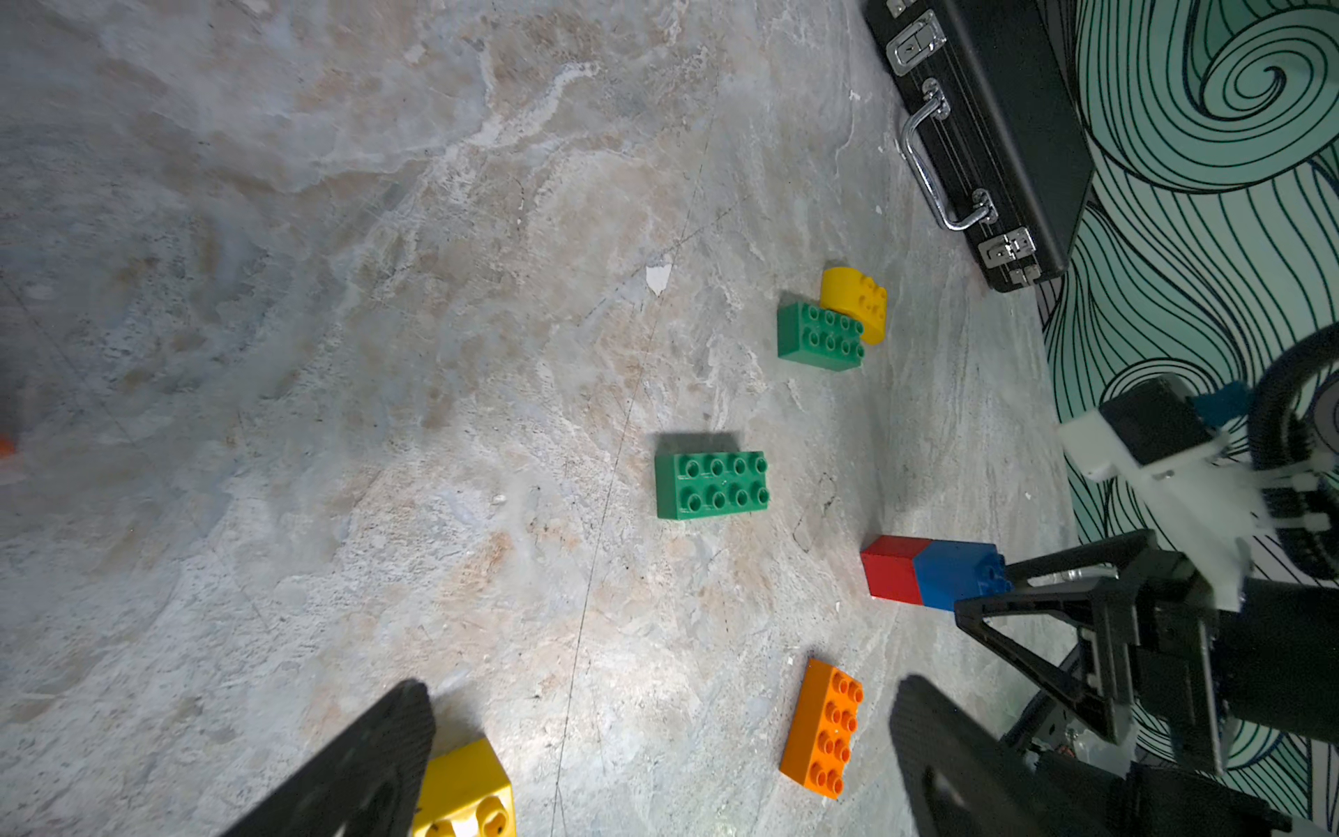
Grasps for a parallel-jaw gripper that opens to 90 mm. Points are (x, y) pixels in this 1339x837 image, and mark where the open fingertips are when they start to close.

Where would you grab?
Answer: [[704, 435], [709, 534]]

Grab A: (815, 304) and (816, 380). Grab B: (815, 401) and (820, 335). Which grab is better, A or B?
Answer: A

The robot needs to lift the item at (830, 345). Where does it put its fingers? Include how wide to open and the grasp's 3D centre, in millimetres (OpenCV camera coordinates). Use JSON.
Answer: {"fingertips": [[821, 398], [822, 292]], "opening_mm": 74, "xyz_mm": [114, -55, 334]}

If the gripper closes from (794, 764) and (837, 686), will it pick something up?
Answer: No

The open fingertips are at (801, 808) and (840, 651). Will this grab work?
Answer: Yes

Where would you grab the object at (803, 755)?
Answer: [[801, 808], [831, 645]]

